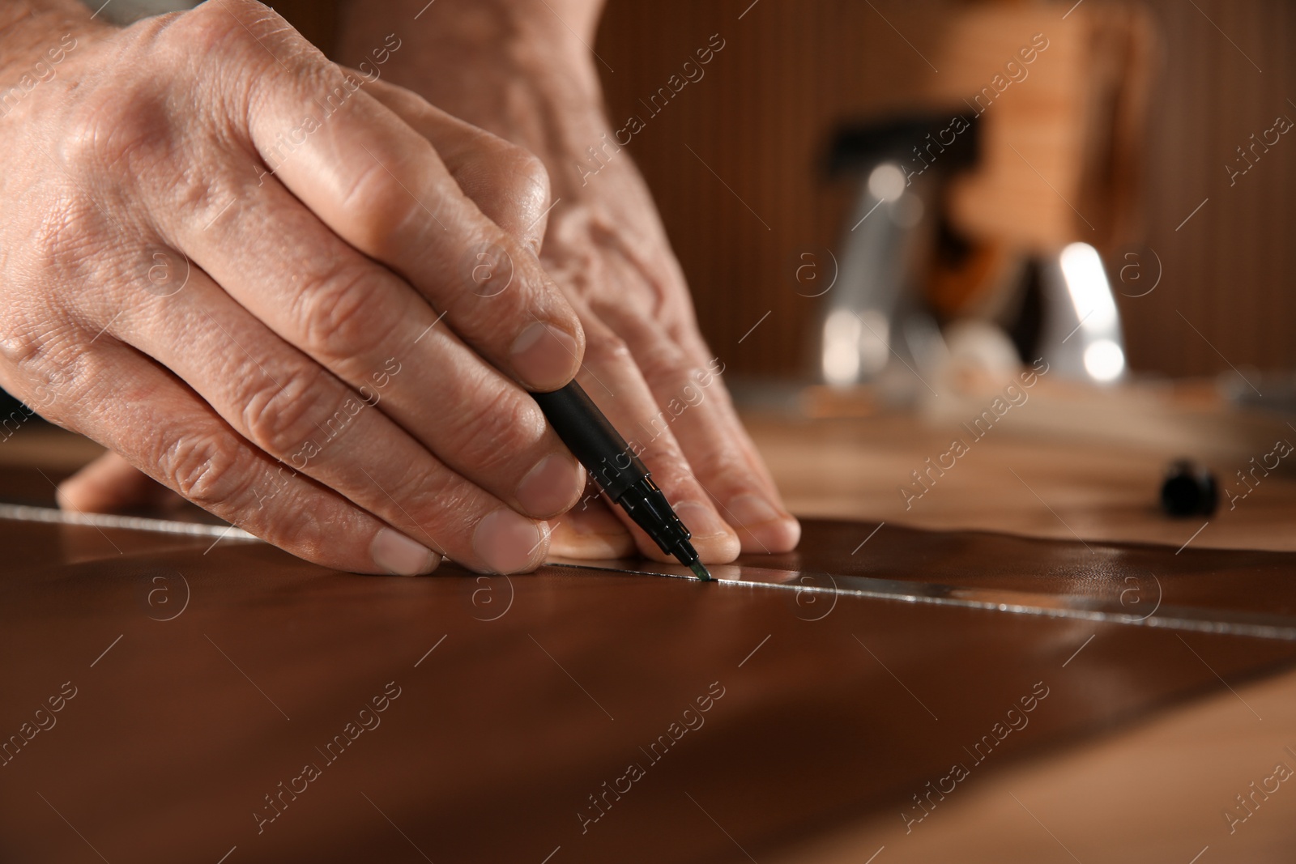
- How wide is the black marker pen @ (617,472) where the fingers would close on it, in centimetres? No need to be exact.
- 1 cm
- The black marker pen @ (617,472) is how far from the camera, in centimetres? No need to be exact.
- 28 cm
